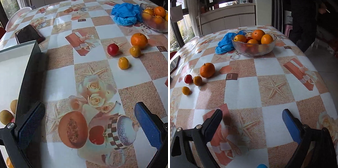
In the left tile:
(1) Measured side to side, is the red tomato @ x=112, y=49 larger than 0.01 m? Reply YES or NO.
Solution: YES
